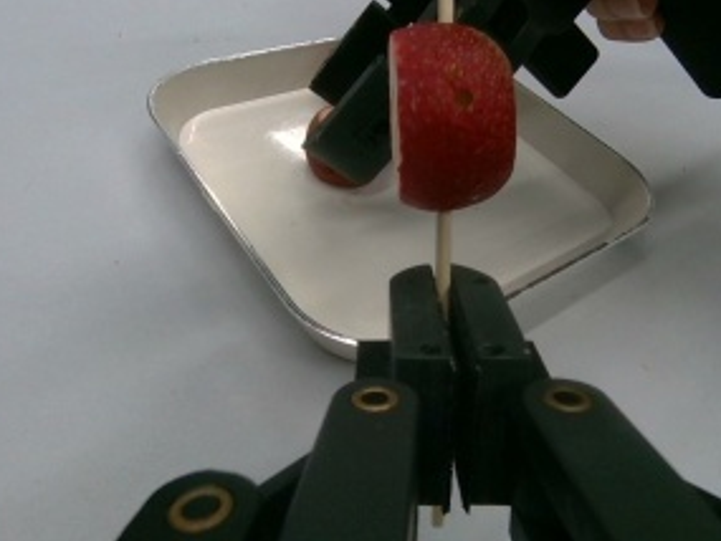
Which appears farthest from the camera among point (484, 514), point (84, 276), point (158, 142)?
point (158, 142)

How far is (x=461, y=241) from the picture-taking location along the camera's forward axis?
0.635ft

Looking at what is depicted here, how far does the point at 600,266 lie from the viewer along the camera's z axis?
197mm

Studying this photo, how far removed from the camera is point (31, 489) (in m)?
0.125

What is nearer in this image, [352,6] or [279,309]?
[279,309]

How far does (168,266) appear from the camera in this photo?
6.80 inches

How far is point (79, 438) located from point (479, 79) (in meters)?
0.122

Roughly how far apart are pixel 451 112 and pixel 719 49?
16.0cm

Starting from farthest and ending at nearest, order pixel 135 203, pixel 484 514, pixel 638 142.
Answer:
pixel 638 142 > pixel 135 203 > pixel 484 514

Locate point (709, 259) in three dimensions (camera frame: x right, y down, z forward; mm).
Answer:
(136, -4, 208)

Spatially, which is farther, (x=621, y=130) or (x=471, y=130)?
(x=621, y=130)

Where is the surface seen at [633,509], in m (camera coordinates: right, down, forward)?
(0.025, 0.022, 0.048)

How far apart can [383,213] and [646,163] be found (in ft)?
0.449

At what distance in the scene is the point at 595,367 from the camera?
166 millimetres

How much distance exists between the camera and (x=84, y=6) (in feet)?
0.910

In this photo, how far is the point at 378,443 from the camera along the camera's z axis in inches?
2.37

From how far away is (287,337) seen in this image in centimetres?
16.0

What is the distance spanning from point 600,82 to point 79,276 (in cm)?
27.3

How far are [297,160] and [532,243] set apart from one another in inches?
3.69

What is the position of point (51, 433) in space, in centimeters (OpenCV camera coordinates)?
(-7.4, 3.9, 13.4)

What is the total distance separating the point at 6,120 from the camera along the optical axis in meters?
0.211

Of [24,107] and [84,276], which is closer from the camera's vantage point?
[84,276]

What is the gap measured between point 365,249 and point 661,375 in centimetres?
10.3
